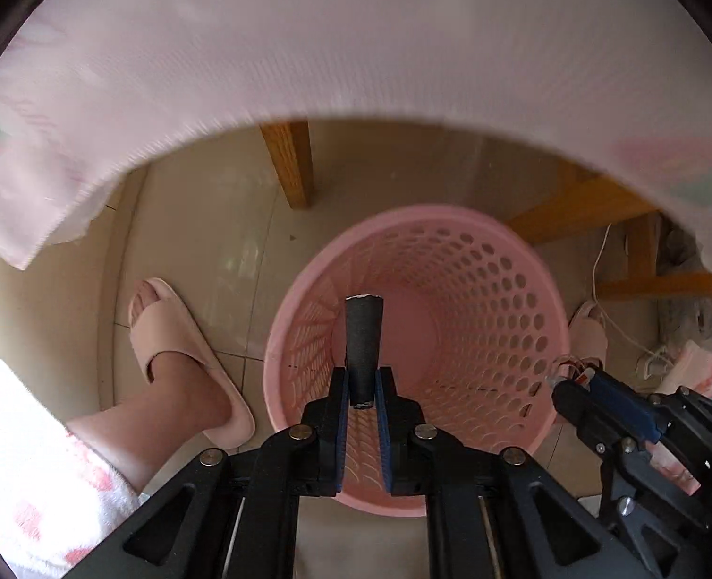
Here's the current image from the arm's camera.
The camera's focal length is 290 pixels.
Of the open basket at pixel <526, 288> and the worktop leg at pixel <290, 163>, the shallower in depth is the open basket.
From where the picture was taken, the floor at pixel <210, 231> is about 0.384 meters away.
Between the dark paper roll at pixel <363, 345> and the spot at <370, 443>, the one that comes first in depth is the dark paper roll at pixel <363, 345>.
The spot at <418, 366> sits 0.393 meters from the camera.
